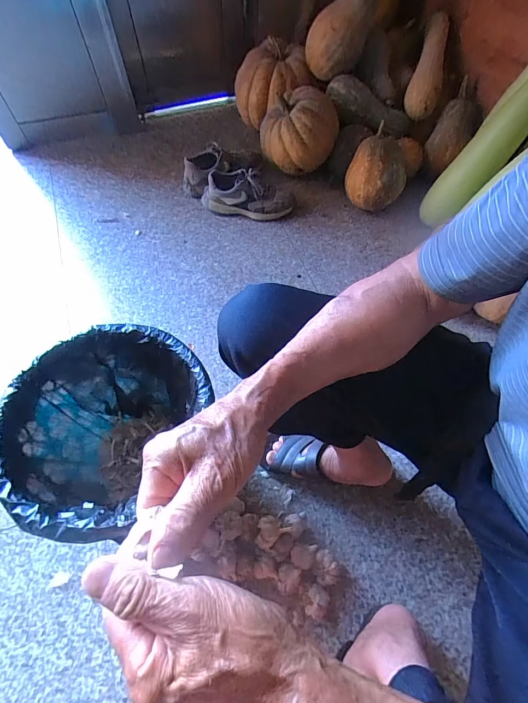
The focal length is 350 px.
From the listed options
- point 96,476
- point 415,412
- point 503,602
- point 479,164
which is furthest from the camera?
point 479,164

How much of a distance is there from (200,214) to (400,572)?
0.989 meters

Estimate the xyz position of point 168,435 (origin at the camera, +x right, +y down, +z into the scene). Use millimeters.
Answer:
(-67, 59, 245)

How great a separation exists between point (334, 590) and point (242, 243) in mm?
829

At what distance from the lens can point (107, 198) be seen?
1.055m

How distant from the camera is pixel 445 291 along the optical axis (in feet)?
1.011

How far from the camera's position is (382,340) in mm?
324

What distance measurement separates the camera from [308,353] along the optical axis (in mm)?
295

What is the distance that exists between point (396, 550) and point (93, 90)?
4.821ft

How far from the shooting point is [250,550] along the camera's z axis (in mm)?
603

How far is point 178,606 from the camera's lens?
0.610 ft

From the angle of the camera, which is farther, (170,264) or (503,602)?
(170,264)

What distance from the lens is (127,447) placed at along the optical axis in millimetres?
615

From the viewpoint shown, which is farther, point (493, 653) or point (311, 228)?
point (311, 228)

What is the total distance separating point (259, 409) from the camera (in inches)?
10.24

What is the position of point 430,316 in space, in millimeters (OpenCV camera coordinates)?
(160, -34, 337)

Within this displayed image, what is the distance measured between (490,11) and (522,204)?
3.489ft

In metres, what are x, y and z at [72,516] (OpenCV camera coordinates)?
(-0.225, 0.193, 0.411)

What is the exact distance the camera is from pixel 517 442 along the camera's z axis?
0.964 feet

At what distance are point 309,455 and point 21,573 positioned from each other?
54.0 cm

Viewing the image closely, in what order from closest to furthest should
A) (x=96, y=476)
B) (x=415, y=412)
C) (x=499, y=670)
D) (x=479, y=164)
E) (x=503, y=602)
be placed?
(x=499, y=670)
(x=503, y=602)
(x=415, y=412)
(x=96, y=476)
(x=479, y=164)

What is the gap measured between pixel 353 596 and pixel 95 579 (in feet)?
1.857
